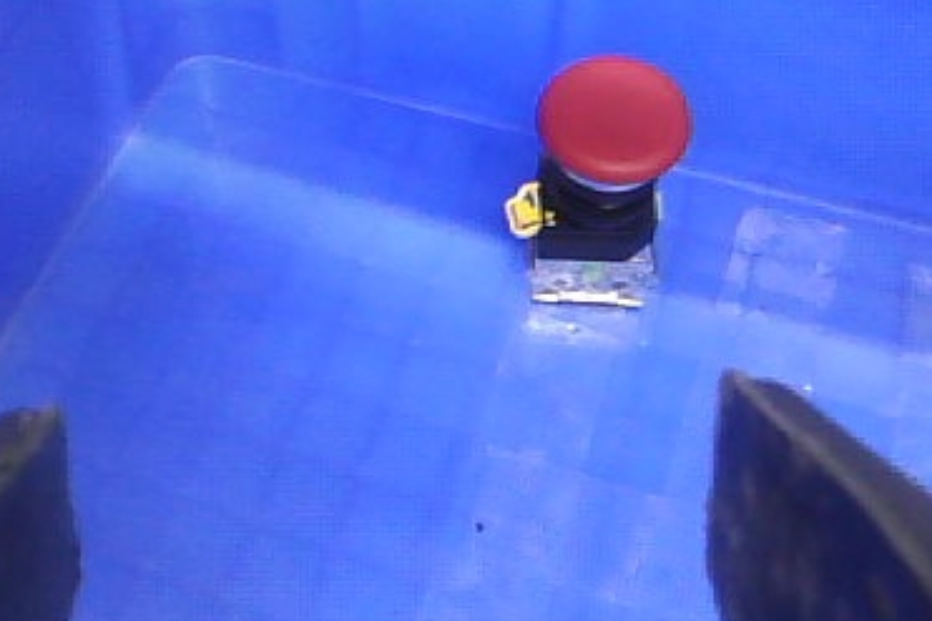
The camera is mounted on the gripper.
[request] In this image, how far are the gripper's fingertips from the dark red domed button at x=611, y=114? No need to be exact.
[reply] around 206 mm
